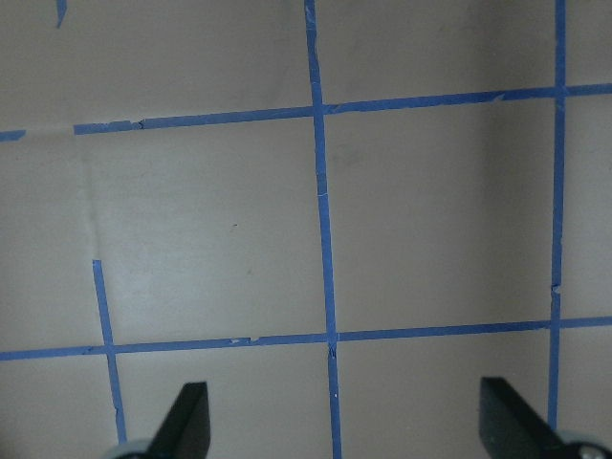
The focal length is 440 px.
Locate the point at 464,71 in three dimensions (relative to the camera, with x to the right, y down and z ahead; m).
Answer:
(0.152, -0.154, 0.433)

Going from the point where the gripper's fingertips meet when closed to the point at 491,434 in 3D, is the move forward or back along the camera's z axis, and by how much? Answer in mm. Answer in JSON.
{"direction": "back", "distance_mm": 25}

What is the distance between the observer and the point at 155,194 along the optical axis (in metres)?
0.462

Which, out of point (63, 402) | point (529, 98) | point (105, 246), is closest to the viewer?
point (529, 98)

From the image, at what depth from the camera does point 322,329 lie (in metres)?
0.481

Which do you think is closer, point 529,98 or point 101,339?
point 529,98

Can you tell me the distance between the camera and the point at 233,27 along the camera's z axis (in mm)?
433

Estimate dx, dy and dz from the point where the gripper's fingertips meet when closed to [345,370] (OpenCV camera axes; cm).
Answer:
(2.9, 9.7, 32.7)

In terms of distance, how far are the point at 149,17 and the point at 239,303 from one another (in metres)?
0.302

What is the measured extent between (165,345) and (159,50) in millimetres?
309

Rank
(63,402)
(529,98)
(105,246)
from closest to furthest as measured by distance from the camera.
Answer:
(529,98) → (105,246) → (63,402)

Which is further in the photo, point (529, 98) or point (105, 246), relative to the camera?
point (105, 246)

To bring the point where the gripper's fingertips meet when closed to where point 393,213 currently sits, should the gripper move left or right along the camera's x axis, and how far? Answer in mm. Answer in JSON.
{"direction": "right", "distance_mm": 76}

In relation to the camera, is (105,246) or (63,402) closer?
(105,246)

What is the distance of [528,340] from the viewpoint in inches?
18.72

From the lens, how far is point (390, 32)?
0.429 meters

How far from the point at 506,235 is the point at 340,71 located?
0.777 ft

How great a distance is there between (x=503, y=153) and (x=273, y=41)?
0.829ft

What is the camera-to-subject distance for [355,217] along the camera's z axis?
46.0 centimetres

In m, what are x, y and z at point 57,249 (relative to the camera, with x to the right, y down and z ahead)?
(-0.267, 0.021, 0.475)

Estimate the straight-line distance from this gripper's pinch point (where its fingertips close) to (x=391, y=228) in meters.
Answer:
0.315

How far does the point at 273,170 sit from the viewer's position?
454 mm

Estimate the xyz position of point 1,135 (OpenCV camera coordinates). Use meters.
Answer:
(-0.317, -0.098, 0.457)

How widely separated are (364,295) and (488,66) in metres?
0.259

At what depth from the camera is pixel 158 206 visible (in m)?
0.464

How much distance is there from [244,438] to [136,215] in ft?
0.907

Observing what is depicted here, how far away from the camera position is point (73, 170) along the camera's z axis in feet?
1.512
